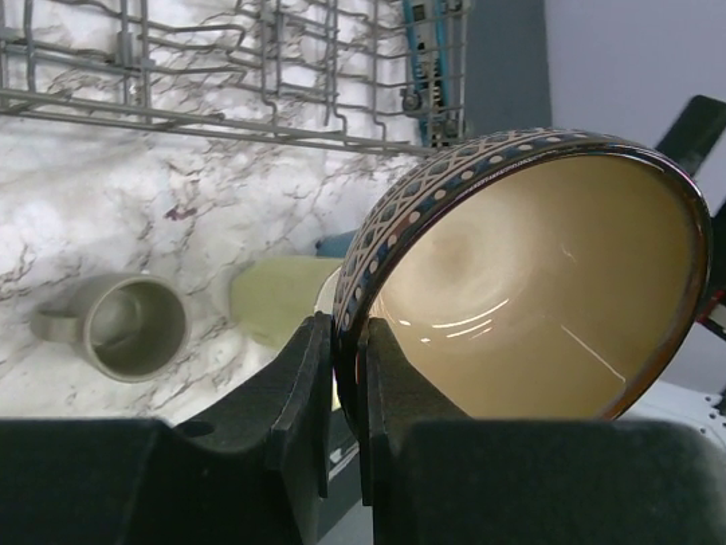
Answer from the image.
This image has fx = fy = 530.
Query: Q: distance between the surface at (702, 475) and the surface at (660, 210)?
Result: About 0.132m
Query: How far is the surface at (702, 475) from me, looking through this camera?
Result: About 0.032m
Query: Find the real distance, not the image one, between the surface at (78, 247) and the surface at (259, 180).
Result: About 0.155m
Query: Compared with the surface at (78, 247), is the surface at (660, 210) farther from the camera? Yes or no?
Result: No
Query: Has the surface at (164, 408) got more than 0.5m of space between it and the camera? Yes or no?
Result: No
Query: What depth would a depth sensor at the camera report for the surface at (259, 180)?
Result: About 0.446m
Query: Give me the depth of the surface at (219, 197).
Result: About 0.418m
